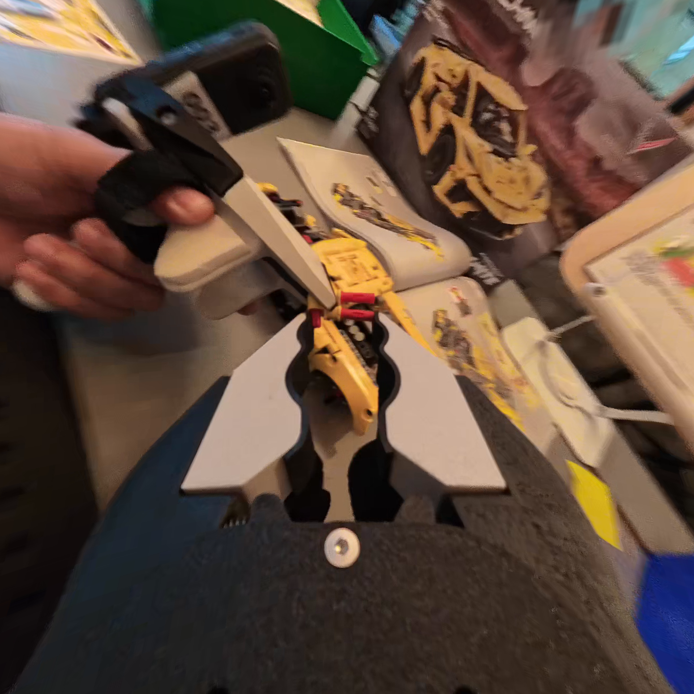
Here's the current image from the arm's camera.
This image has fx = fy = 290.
Prompt: At what distance from the camera does the surface at (189,448) appear?
A. 7.1 centimetres
B. 12.6 centimetres
Response: A

Prompt: Which is nearest the camera out of the surface at (191,426) and the surface at (647,338)?
A. the surface at (191,426)
B. the surface at (647,338)
Response: A

Prompt: which one is more distant the surface at (50,118) or the surface at (175,198)
A. the surface at (50,118)
B. the surface at (175,198)
Response: A

Prompt: What's the range from the camera to the surface at (543,296)?
A. 677.0 centimetres
B. 252.6 centimetres
C. 413.5 centimetres
Response: B

Prompt: What's the distance to the surface at (270,227) from the camera position?
A. 3.3 centimetres
B. 6.4 centimetres
C. 12.4 centimetres
Response: C

